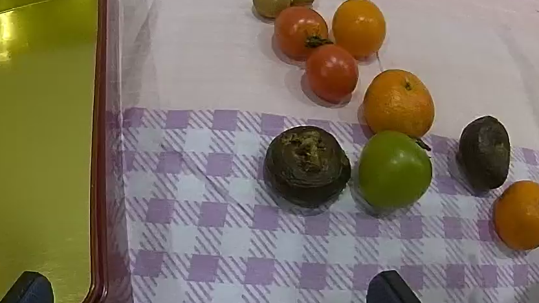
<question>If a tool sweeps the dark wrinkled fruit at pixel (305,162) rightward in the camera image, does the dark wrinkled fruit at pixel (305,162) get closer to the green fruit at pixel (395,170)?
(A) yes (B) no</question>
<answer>(A)</answer>
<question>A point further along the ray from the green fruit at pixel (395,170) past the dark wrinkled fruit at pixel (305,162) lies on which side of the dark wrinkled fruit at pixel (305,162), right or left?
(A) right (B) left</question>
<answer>(B)</answer>
